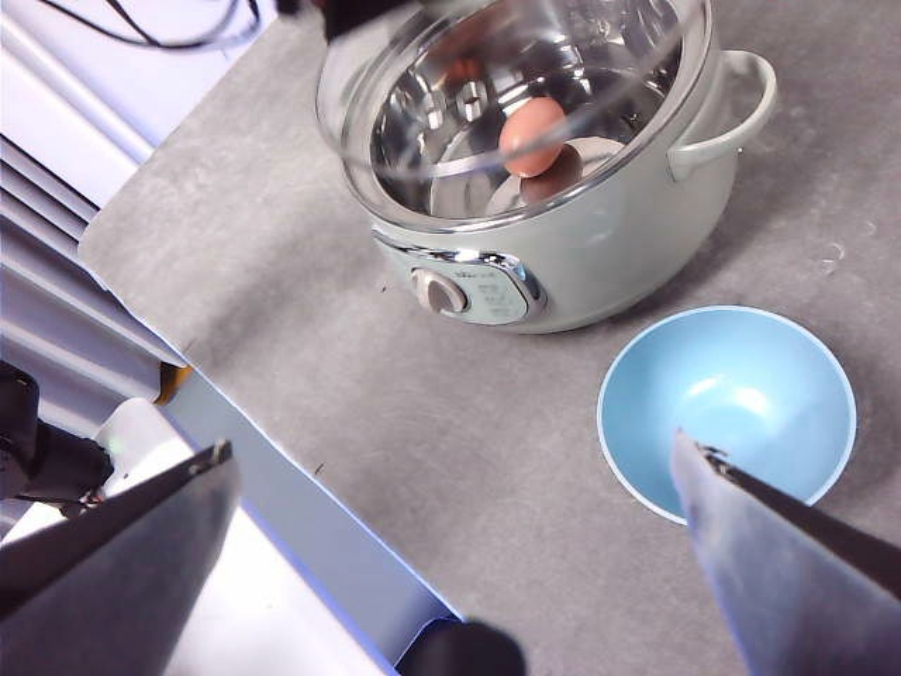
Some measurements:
In the gripper's forward direction, the gap from the tips to the brown egg at (531, 137) measures 32.2 cm.
In the pointing direction, the distance still to close between the jaws and the open steamer at (591, 269) is 24.0 cm.
In this image, the depth of the bowl at (728, 409) is roughly 36.3 cm.
